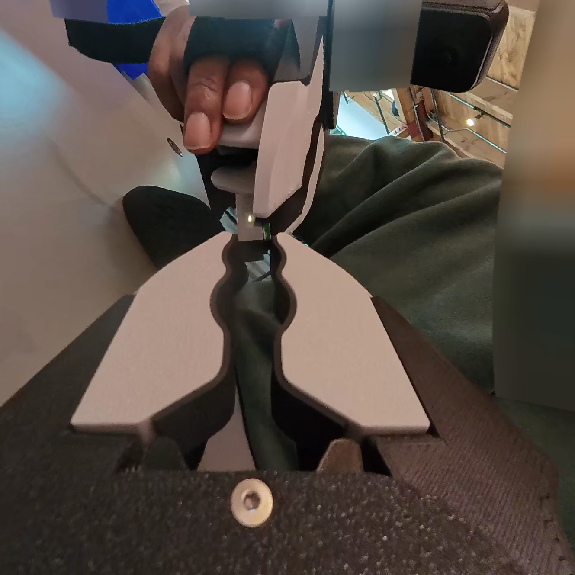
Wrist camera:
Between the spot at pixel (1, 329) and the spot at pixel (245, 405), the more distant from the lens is the spot at pixel (245, 405).
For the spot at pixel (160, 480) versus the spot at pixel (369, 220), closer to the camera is the spot at pixel (160, 480).
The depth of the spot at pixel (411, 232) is 0.34 m.
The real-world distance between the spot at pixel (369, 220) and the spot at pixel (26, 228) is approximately 0.31 m.
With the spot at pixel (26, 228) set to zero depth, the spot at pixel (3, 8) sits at 0.10 m.
